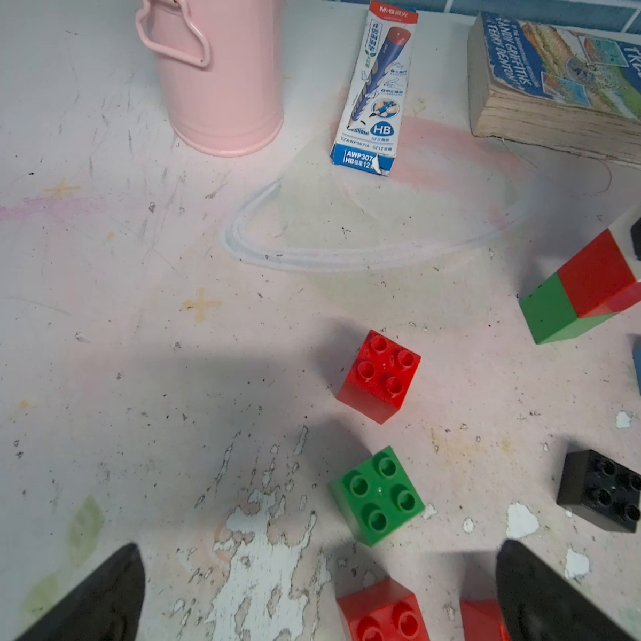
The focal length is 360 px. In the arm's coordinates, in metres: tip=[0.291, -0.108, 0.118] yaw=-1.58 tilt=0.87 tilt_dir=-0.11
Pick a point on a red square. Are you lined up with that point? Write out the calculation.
Red square: pixel (378, 377)
Spot straight below the gripper: (295, 524)
Offset right in the picture ≈ 0.040 m
Offset up in the picture ≈ 0.067 m
Picture right, in the arm's axes = (cos(yaw), sin(yaw)) = (cos(-1.58), sin(-1.58)) = (-0.009, -1.000)
Picture up, in the arm's axes = (-sin(yaw), cos(yaw)) = (1.000, -0.009)
Move = offset right * picture right + offset up * picture up = 0.040 * (-0.009, -1.000) + 0.067 * (1.000, -0.009) = (0.067, -0.041) m
Goal = tip + move = (0.291, -0.108) + (0.067, -0.041) = (0.358, -0.149) m
Distance to move = sqrt(0.067^2 + (-0.041)^2) = 0.079 m
Lined up (within 0.02 m)? 0.079 >= 0.02, so no
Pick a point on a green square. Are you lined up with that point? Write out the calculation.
Green square: pixel (376, 496)
Spot straight below the gripper: (295, 524)
Offset right in the picture ≈ 0.036 m
Offset up in the picture ≈ 0.012 m
Picture right, in the arm's axes = (cos(yaw), sin(yaw)) = (cos(-1.58), sin(-1.58)) = (-0.009, -1.000)
Picture up, in the arm's axes = (-sin(yaw), cos(yaw)) = (1.000, -0.009)
Move = offset right * picture right + offset up * picture up = 0.036 * (-0.009, -1.000) + 0.012 * (1.000, -0.009) = (0.012, -0.036) m
Goal = tip + move = (0.291, -0.108) + (0.012, -0.036) = (0.303, -0.144) m
Distance to move = sqrt(0.012^2 + (-0.036)^2) = 0.038 m
Lined up (within 0.02 m)? 0.038 >= 0.02, so no
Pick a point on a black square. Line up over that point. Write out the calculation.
Black square: pixel (600, 496)
Spot straight below the gripper: (295, 524)
Offset right in the picture ≈ 0.168 m
Offset up in the picture ≈ 0.013 m
Picture right, in the arm's axes = (cos(yaw), sin(yaw)) = (cos(-1.58), sin(-1.58)) = (-0.009, -1.000)
Picture up, in the arm's axes = (-sin(yaw), cos(yaw)) = (1.000, -0.009)
Move = offset right * picture right + offset up * picture up = 0.168 * (-0.009, -1.000) + 0.013 * (1.000, -0.009) = (0.011, -0.168) m
Goal = tip + move = (0.291, -0.108) + (0.011, -0.168) = (0.302, -0.276) m
Distance to move = sqrt(0.011^2 + (-0.168)^2) = 0.168 m
Lined up already (within 0.02 m)? 0.168 >= 0.02, so no
